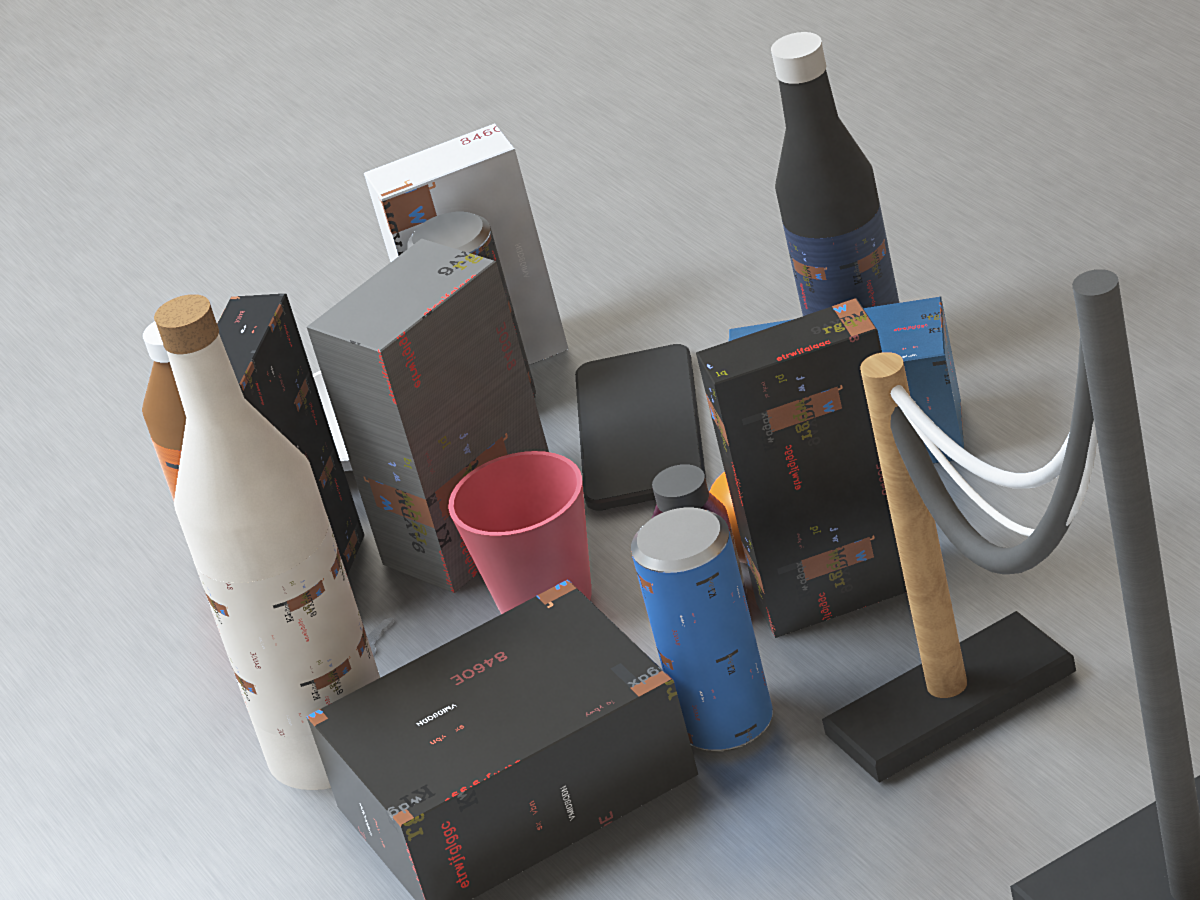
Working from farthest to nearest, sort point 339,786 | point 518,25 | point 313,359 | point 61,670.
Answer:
1. point 518,25
2. point 313,359
3. point 61,670
4. point 339,786

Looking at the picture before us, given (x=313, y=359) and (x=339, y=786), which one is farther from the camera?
(x=313, y=359)

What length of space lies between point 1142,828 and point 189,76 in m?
1.20

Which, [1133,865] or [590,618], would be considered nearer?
[1133,865]

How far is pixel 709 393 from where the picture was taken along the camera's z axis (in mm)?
1837

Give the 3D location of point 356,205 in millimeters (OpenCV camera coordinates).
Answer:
(-174, -174, 2405)

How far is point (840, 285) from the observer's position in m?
2.04

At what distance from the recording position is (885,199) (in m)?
2.26

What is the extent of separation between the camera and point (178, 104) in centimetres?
258.9

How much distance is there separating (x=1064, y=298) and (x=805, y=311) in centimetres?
17.3

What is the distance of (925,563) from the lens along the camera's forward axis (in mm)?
1760

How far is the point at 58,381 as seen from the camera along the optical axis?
2.30 metres

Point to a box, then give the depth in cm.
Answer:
[425, 398], 194.5 cm

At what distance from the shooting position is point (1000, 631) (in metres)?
1.85

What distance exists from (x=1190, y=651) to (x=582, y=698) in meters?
0.33

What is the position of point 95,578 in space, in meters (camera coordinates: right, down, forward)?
(-0.314, 0.080, 2.101)

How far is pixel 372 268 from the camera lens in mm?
2331

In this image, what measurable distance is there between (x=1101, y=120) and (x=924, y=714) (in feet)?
2.04
